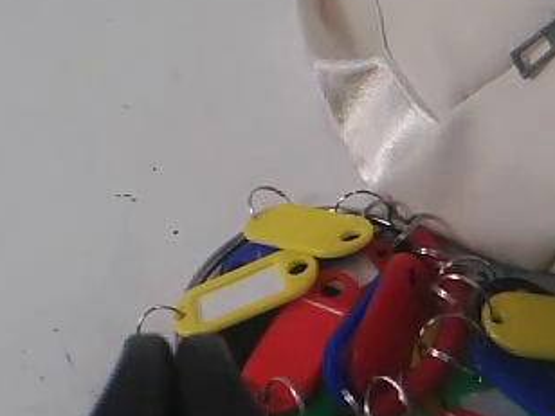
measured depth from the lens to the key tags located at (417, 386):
0.238 m
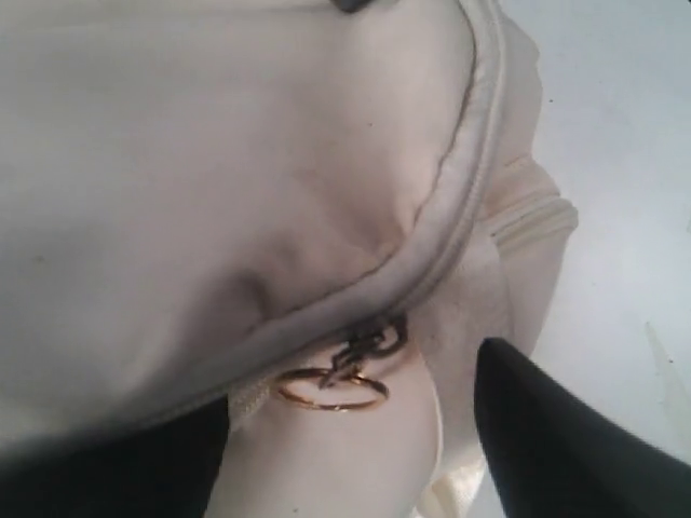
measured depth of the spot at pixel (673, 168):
0.385 m
